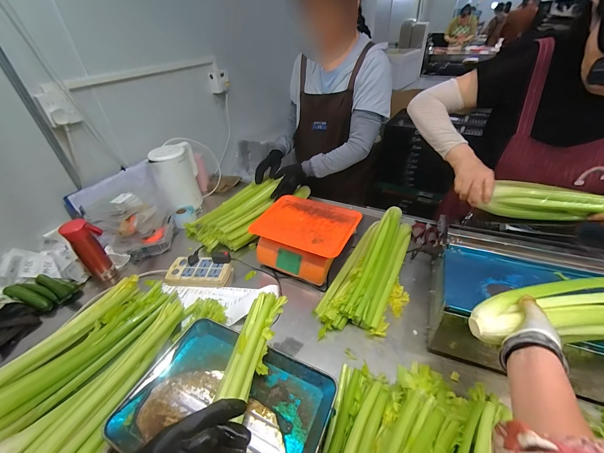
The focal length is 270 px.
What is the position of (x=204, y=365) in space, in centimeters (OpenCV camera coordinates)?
(-18.6, 26.6, 52.2)

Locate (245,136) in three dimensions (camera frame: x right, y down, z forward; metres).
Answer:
(-0.340, -0.545, 1.656)

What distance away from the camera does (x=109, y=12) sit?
0.830 m

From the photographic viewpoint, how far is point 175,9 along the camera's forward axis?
1.049 metres

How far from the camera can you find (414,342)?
0.650 metres

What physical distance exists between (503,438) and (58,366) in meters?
0.805

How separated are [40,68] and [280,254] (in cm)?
77.6

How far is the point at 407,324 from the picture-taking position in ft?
2.222

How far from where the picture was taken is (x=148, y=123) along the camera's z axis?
1045 mm

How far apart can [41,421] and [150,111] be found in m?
0.958

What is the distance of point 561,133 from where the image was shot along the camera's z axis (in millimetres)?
630

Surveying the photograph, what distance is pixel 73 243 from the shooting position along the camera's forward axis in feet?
2.496

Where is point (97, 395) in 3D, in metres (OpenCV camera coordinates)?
(-0.390, 0.322, 0.520)

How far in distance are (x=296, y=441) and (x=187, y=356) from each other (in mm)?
255

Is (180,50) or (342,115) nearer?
(342,115)

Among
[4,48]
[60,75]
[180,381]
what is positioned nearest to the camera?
[180,381]

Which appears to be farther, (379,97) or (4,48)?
(379,97)

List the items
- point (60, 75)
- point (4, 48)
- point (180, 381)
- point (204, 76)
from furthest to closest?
point (204, 76) > point (60, 75) > point (4, 48) > point (180, 381)

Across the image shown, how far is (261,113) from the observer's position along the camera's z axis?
164.2 cm

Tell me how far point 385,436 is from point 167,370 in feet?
1.340

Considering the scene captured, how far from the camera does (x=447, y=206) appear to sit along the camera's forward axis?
94.9 centimetres

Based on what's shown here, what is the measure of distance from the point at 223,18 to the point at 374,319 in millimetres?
1381

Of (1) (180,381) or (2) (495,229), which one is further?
(2) (495,229)
